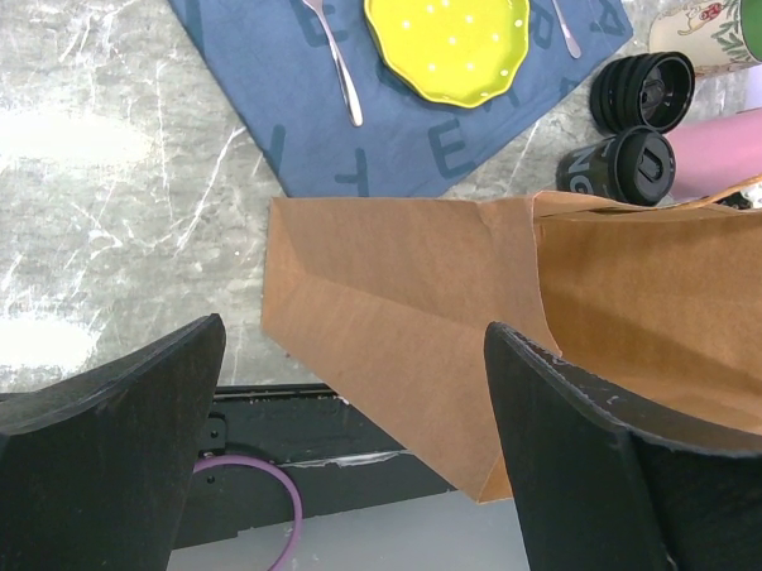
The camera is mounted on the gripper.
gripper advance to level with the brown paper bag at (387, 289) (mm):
86
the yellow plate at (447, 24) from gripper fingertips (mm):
447
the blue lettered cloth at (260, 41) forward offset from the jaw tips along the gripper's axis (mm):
337
